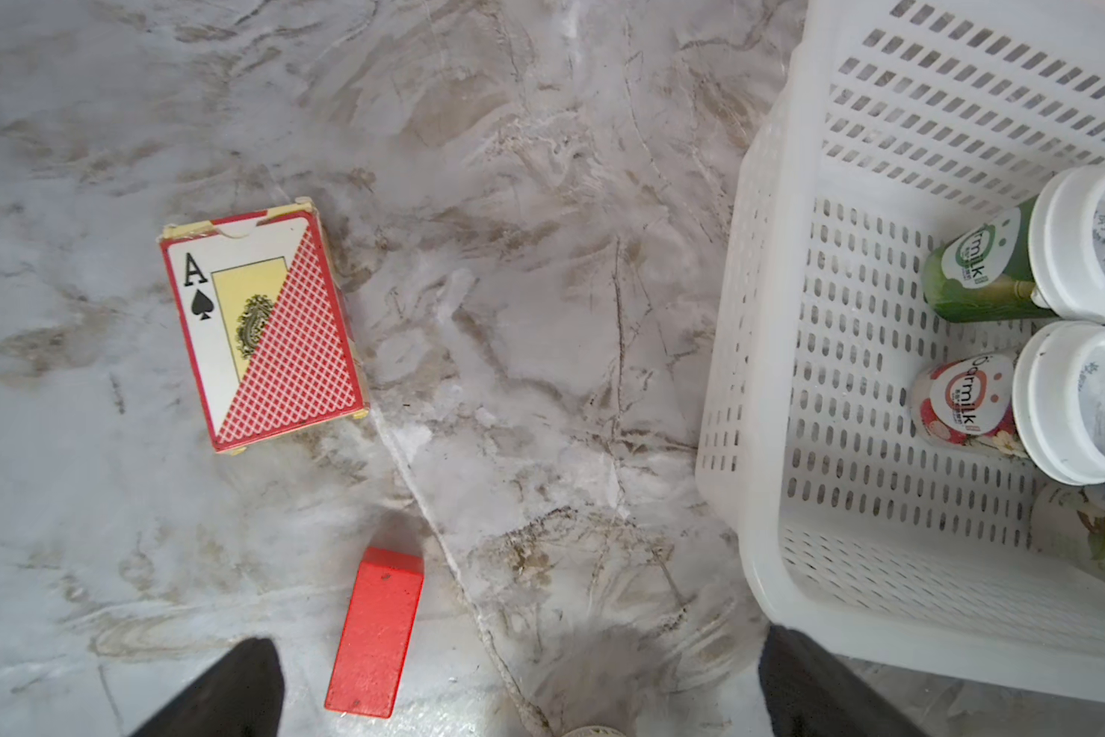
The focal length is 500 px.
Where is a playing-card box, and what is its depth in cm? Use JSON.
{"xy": [249, 267], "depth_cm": 22.0}
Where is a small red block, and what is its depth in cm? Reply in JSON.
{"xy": [393, 572], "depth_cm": 21.3}
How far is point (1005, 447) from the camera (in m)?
0.249
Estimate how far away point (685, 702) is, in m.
0.263
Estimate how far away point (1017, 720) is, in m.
0.305
